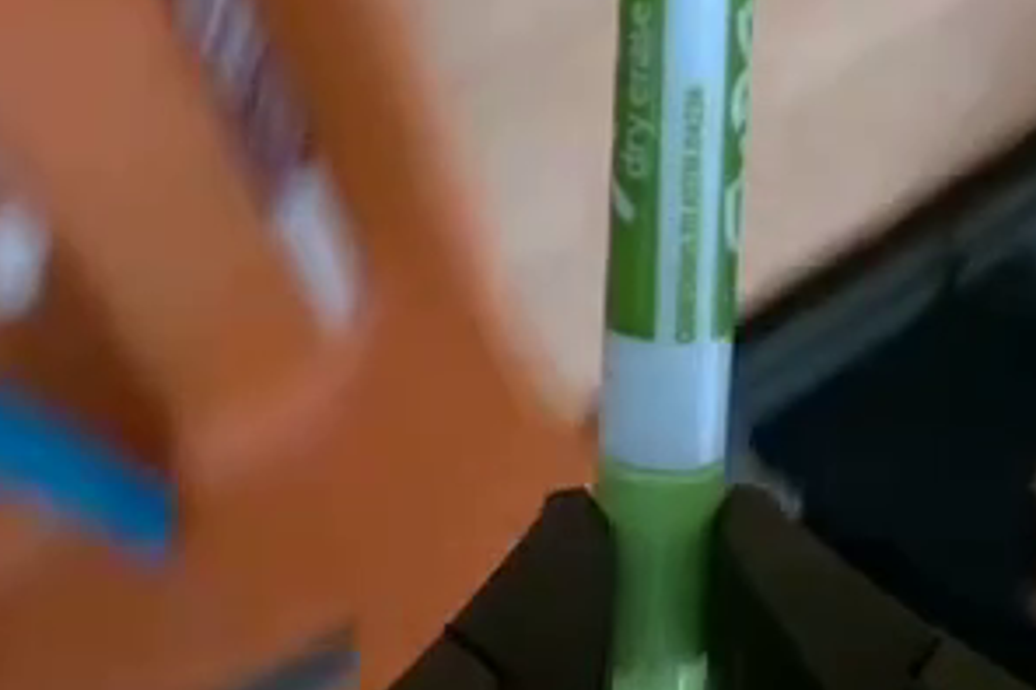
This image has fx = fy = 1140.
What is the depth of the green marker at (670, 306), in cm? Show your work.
Real size ≈ 1.0 cm
Endpoints: (607, 304), (736, 310)
Size in the image = √((736 - 607)² + (310 - 304)²) = 129 px
Distance = focal length × real size / size in the image = 1140 × 1.0 / 129 = 8.8 cm
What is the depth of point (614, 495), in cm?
9.3
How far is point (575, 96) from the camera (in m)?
0.23
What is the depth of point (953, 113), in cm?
28.4
